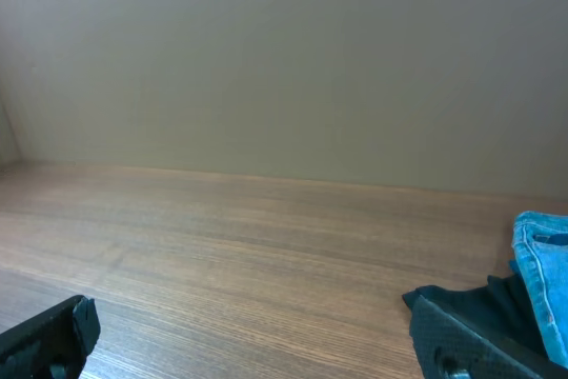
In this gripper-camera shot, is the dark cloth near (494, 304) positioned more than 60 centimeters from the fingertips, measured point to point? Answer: No
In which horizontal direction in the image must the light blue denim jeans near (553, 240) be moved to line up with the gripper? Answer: left
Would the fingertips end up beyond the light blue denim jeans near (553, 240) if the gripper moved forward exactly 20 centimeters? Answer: No
